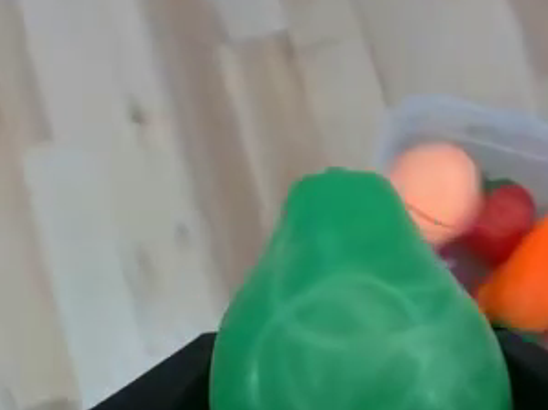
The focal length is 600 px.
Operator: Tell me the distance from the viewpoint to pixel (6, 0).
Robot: 377 mm
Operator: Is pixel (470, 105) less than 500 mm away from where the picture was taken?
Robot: yep
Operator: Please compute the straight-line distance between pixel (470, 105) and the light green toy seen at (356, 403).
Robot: 325 mm
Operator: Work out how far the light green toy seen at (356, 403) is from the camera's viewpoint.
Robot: 65 mm
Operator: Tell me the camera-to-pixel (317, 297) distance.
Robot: 72 mm
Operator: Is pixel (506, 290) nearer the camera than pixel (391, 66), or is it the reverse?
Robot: pixel (506, 290)
